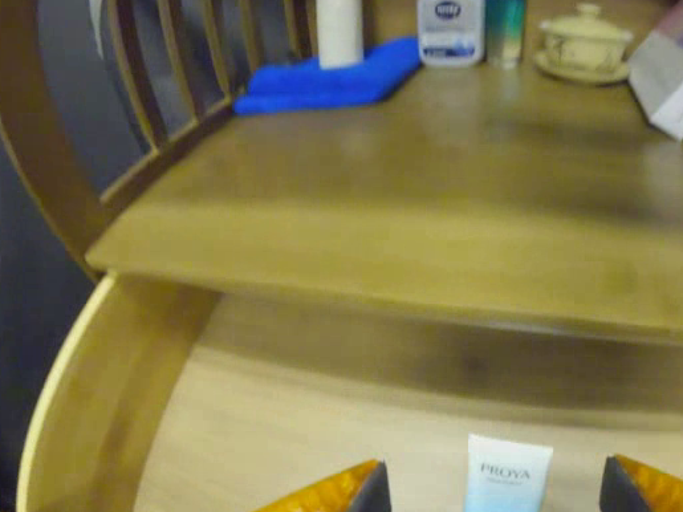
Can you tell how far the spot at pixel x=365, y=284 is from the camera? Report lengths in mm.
around 175 millimetres
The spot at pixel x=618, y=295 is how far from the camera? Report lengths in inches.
around 5.3 inches
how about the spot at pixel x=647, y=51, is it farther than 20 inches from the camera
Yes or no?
no
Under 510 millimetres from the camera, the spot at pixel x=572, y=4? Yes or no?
yes
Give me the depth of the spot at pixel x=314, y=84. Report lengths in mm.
around 344 millimetres
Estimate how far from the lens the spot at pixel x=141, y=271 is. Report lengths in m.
around 0.235 metres
